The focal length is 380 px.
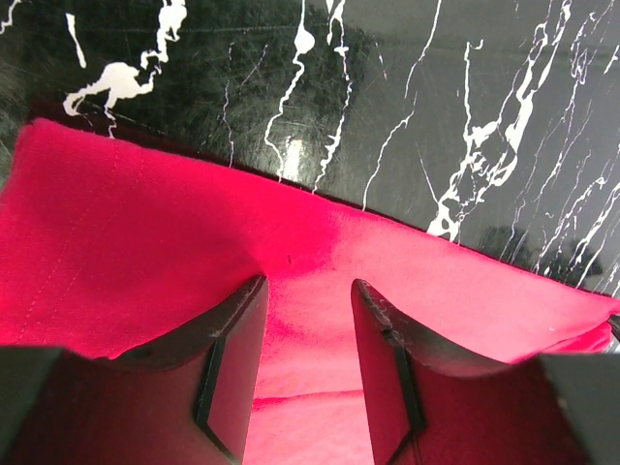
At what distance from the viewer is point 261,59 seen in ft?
0.380

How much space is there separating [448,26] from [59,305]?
0.559 feet

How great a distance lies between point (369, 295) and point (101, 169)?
8.7 cm

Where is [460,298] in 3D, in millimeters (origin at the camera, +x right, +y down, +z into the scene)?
(97, 41, 245)

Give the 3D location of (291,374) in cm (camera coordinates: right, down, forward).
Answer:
(-1.0, 6.8, 18.6)

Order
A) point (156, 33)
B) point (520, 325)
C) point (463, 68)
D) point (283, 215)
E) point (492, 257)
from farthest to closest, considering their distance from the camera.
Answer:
point (520, 325) > point (492, 257) > point (463, 68) > point (283, 215) > point (156, 33)

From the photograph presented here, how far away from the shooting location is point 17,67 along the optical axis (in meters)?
0.087

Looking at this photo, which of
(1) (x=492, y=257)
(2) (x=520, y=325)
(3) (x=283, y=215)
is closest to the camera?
(3) (x=283, y=215)

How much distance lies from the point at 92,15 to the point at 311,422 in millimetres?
213

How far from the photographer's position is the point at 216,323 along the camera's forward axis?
0.094 m

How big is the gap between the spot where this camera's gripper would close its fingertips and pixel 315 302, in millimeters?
25

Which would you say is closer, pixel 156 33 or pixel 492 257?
pixel 156 33

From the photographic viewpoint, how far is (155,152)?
0.109 metres

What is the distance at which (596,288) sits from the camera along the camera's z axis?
0.411 metres

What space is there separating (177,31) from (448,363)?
0.342 feet

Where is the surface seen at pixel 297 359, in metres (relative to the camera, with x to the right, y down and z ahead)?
(-0.007, 0.060, 0.182)

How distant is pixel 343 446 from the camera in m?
0.250

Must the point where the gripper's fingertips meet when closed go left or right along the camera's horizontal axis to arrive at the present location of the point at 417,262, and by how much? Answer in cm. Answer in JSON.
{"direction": "right", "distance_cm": 5.8}

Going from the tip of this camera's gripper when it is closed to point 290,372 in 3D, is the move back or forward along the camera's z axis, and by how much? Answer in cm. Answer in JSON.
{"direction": "forward", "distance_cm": 3.5}

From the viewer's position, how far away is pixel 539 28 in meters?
0.177

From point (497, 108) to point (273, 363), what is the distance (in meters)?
0.165

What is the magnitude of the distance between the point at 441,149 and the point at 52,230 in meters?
0.157

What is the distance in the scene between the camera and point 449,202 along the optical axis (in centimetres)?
19.9

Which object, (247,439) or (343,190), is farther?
(247,439)

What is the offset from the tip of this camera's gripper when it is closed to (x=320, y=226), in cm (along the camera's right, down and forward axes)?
(0.5, -2.3, 0.4)

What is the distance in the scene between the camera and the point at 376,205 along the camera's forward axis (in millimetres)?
171

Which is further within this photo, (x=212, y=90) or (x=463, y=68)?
(x=463, y=68)
